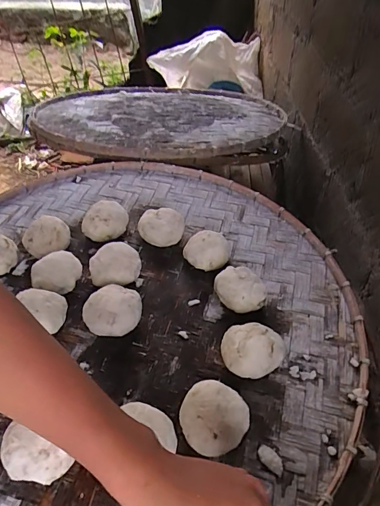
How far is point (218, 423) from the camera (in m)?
0.421
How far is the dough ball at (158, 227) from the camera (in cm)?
68.4
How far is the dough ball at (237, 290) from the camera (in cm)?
58.6
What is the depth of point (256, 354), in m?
0.479
